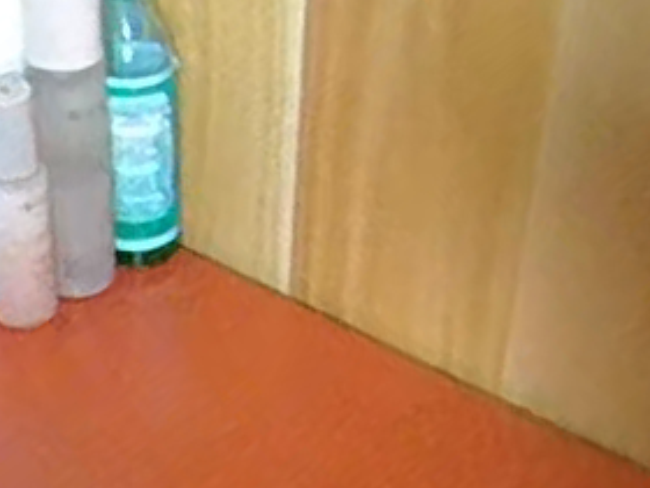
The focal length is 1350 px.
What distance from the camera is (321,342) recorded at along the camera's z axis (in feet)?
2.446

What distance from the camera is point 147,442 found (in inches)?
29.51

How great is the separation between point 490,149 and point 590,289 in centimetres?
8.1

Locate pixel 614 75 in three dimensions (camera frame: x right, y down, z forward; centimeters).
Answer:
(12.5, -7.3, 58.0)

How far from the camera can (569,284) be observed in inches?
25.42

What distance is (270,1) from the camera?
2.225ft

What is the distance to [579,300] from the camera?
646mm

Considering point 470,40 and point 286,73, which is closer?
point 470,40

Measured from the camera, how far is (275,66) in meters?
0.696

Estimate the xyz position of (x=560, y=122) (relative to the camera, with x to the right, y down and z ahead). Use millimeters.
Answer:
(107, -56, 610)

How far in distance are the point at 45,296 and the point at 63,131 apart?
9.8 cm

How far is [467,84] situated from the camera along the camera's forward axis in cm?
63.4

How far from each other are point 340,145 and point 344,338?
11.2 centimetres

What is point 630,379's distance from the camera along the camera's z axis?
64.9cm

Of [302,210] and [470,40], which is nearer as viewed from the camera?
[470,40]

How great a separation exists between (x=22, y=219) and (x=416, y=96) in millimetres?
215

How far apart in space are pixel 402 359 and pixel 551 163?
157 mm

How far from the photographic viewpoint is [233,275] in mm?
770

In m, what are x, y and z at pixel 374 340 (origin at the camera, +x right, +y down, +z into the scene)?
(0.027, 0.052, 0.736)

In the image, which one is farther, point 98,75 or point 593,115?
point 98,75

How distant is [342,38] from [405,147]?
63 mm
